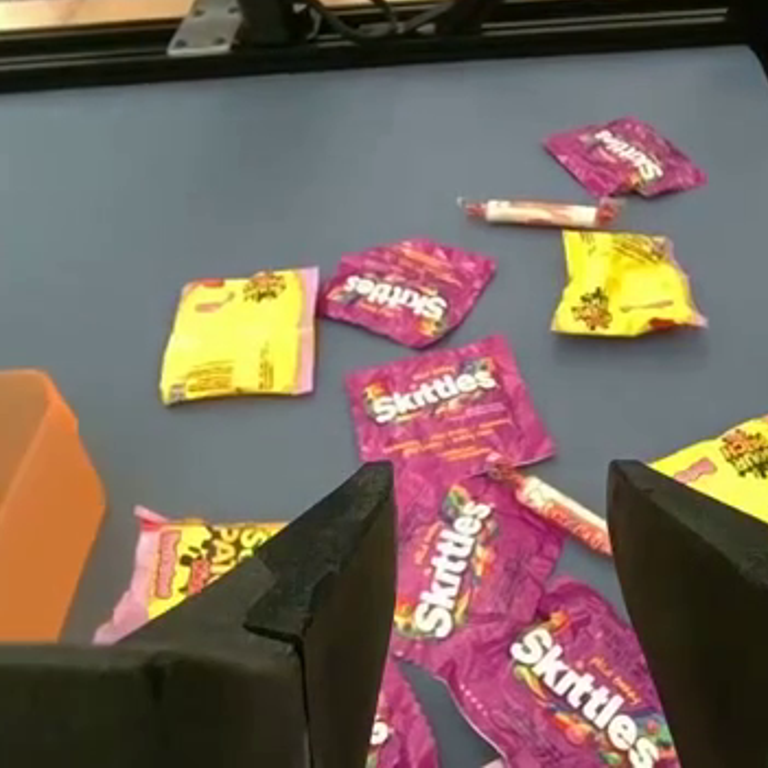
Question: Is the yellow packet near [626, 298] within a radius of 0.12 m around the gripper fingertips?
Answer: No

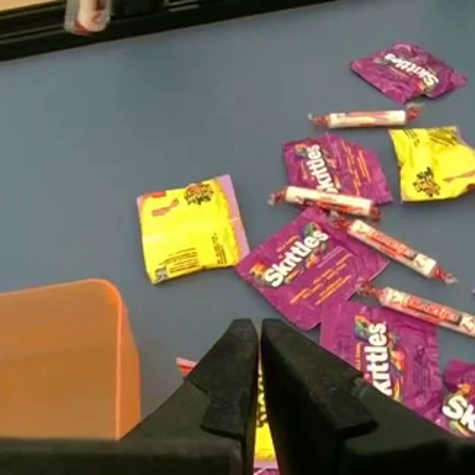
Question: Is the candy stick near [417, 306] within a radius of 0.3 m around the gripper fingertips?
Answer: Yes

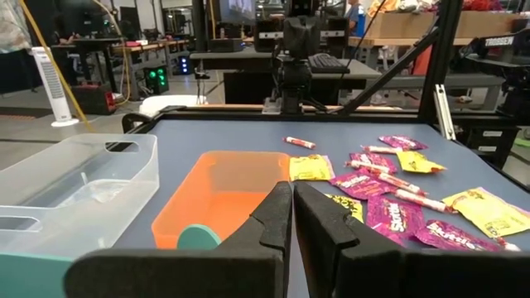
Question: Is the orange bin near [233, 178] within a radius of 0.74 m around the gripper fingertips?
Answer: Yes

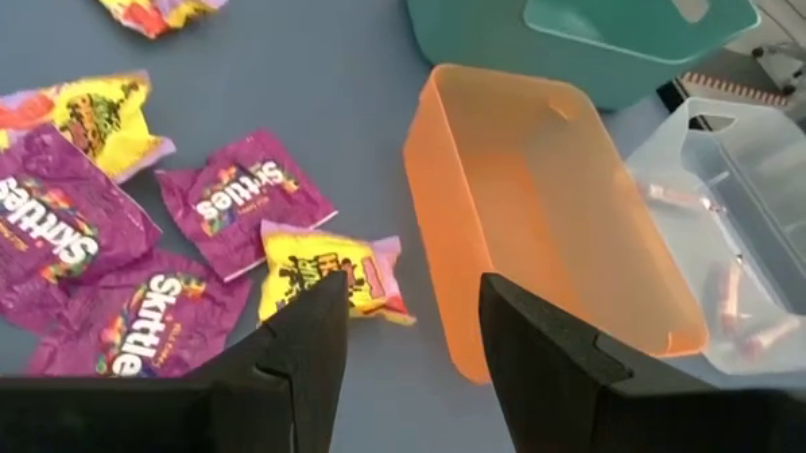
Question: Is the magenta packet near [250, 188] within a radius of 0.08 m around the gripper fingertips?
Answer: No

